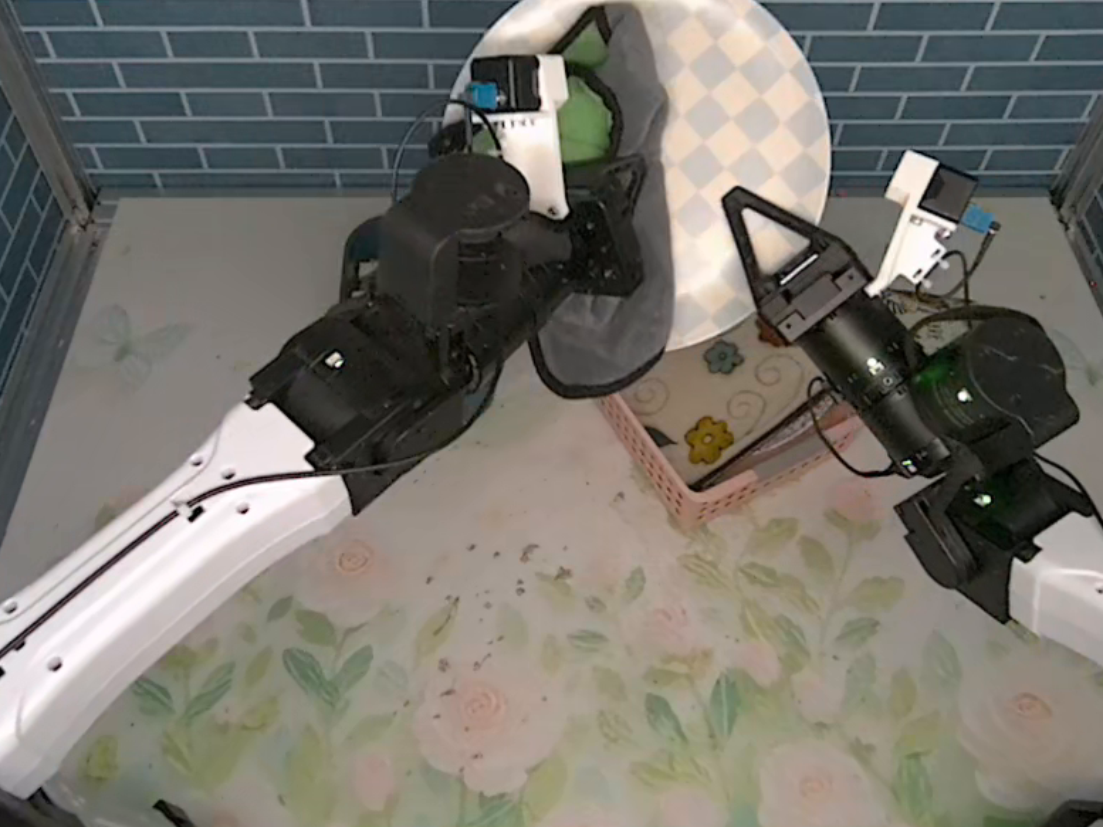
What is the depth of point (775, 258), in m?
0.67
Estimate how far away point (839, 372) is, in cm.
62.9
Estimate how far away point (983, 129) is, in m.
1.22
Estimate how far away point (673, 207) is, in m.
0.67
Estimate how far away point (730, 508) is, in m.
0.96
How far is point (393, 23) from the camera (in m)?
1.09
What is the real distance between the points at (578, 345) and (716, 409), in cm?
36.5
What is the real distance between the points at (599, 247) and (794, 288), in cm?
13.0
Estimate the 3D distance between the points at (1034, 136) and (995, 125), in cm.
5.8
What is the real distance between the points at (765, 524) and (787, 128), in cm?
44.6
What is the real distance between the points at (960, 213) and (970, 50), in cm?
58.6
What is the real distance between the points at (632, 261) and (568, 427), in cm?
47.3
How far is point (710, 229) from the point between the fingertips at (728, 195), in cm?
2.5
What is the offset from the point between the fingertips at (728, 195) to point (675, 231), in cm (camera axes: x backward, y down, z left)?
-0.7, 2.3, 3.4
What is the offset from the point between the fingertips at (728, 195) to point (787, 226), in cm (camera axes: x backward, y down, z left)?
1.5, 2.1, -3.4
